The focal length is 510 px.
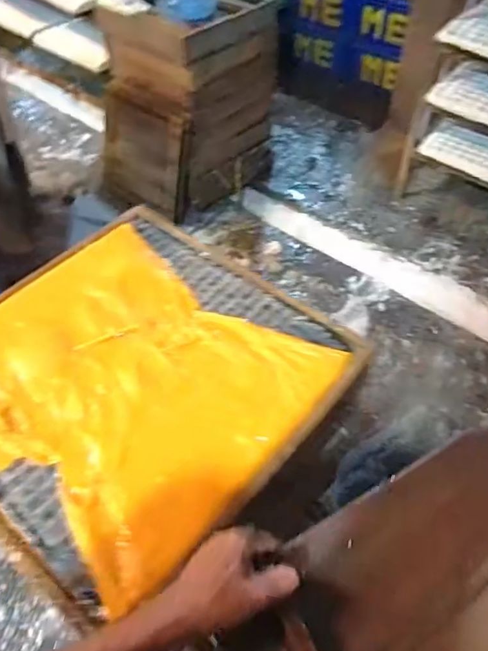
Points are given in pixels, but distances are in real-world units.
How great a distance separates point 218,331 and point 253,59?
1.824m

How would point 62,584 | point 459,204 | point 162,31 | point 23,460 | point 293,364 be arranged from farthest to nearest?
1. point 459,204
2. point 162,31
3. point 293,364
4. point 23,460
5. point 62,584

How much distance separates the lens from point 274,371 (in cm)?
75.9

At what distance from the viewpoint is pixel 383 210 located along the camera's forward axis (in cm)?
252.7

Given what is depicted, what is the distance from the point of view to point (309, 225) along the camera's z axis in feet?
8.219

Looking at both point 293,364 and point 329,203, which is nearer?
point 293,364

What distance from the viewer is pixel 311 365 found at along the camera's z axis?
2.513 feet

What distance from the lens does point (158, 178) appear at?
7.423 ft

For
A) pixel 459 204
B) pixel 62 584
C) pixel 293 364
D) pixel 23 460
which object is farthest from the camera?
pixel 459 204

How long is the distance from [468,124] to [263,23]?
0.964m

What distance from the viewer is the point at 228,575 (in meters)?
0.461

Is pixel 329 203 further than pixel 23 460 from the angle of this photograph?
Yes

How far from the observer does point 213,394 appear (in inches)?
29.07

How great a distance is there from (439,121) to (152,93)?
1298mm

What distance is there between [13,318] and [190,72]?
1559mm

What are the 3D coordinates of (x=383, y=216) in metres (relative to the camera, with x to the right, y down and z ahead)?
(0.690, -0.536, 2.501)

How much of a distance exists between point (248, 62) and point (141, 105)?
20.06 inches

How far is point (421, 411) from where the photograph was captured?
72.45 inches

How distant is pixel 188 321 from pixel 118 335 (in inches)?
4.33

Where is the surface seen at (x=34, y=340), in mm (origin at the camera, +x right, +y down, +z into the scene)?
(-321, 25, 787)

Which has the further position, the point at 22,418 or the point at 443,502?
the point at 22,418

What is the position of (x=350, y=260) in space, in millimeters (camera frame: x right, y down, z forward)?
(503, -302, 2383)

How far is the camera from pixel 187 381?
2.456 ft
